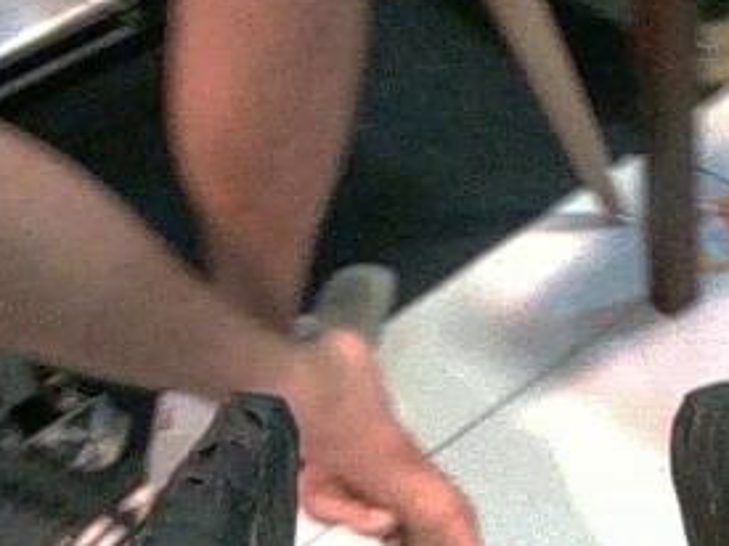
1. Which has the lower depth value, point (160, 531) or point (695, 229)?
point (160, 531)
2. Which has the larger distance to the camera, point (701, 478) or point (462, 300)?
point (462, 300)
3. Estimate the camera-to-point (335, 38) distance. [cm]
approx. 62.6 cm
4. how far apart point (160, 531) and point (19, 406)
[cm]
approx. 107.0 cm
